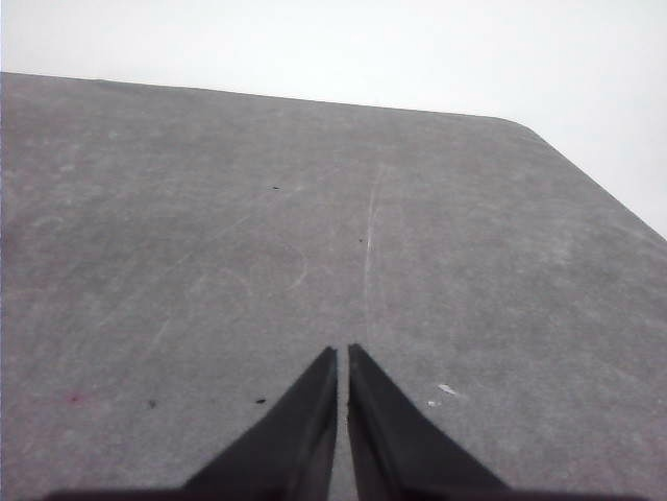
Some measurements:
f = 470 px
I want to know how far the surface at (x=361, y=72) is from the camera.
A. 1141 mm
B. 672 mm
Answer: B. 672 mm
Say how far the surface at (x=294, y=271) is from the surface at (x=571, y=290).
A. 214 mm
B. 409 mm
Answer: A. 214 mm
Which is closer to where the photo was taken from, the surface at (x=294, y=271) or the surface at (x=608, y=57)?
A. the surface at (x=294, y=271)
B. the surface at (x=608, y=57)
Answer: A. the surface at (x=294, y=271)
Estimate how far from the lens the surface at (x=559, y=70) is.
A. 678 mm
B. 461 mm
C. 1464 mm
D. 996 mm
Answer: A. 678 mm
Tell me by how much the surface at (x=515, y=127) is farther from the camera than the surface at (x=571, y=290).
A. 3389 mm
B. 1574 mm
C. 731 mm
D. 339 mm
Answer: D. 339 mm
need distance the surface at (x=515, y=127) to the surface at (x=414, y=105)
A. 110 mm
B. 78 mm
C. 56 mm
D. 154 mm
Answer: D. 154 mm
